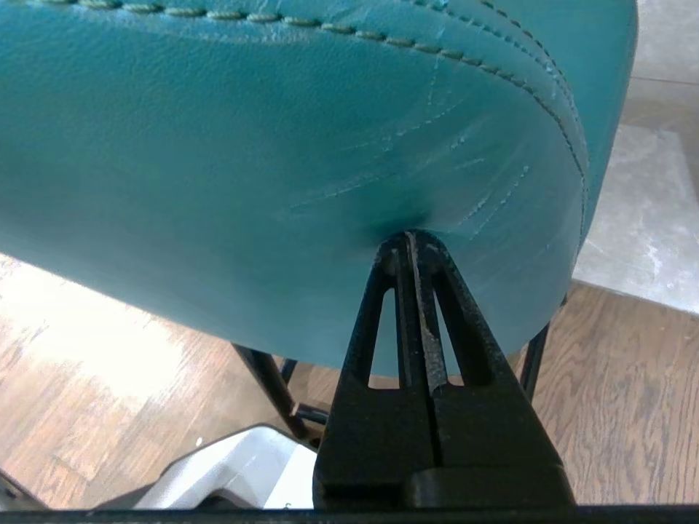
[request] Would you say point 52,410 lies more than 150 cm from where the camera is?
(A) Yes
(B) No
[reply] B
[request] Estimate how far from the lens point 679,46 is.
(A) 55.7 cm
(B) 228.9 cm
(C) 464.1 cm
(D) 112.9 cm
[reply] D
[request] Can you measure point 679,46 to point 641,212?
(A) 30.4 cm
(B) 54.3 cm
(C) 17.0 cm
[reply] B
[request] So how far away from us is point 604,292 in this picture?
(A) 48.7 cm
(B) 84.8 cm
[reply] B
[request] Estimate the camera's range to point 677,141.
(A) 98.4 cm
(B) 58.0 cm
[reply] A
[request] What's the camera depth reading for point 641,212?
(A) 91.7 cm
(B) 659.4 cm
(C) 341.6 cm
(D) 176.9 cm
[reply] A
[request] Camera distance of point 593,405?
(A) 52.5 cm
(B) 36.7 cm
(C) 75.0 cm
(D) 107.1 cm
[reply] C
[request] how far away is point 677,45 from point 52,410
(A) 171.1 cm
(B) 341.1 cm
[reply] A
